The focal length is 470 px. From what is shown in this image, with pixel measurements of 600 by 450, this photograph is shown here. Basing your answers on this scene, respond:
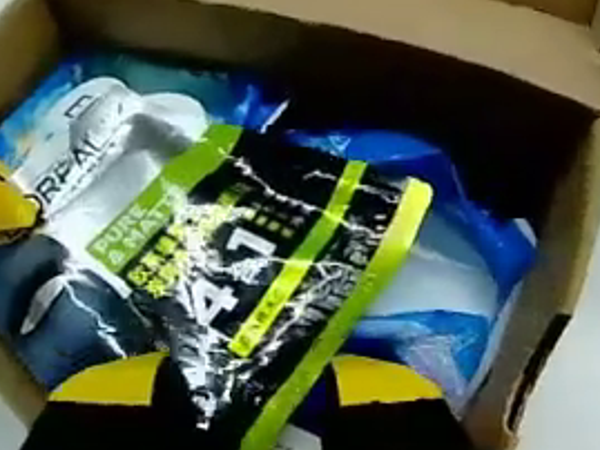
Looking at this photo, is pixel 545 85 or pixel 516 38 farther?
pixel 516 38

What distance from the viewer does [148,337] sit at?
0.431ft

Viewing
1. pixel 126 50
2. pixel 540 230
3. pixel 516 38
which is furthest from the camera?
pixel 126 50

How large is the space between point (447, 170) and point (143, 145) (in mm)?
118

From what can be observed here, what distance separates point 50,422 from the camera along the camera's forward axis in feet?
0.245

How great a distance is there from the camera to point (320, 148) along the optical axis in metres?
0.167

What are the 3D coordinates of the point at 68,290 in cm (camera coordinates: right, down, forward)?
(-7.6, 2.4, 14.3)

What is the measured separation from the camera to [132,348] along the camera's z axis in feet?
0.430

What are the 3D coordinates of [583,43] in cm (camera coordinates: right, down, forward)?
(13.5, -7.7, 17.9)

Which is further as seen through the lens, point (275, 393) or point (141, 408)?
point (275, 393)

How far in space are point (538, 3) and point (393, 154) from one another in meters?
0.162

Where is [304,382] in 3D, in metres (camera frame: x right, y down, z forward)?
(0.002, 0.040, 0.116)

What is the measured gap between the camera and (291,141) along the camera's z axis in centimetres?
17.0

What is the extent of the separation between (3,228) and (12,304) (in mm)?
33

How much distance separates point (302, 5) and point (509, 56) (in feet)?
0.272

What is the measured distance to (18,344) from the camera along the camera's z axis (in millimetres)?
137

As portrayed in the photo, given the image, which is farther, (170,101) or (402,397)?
(170,101)

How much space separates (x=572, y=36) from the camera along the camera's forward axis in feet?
0.617

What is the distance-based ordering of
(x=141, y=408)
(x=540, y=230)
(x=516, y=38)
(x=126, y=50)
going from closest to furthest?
(x=141, y=408)
(x=540, y=230)
(x=516, y=38)
(x=126, y=50)

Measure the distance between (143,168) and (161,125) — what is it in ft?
0.078

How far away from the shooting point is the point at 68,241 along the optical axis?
0.156 metres

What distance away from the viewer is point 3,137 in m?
0.231

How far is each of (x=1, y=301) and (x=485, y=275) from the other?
0.537 ft
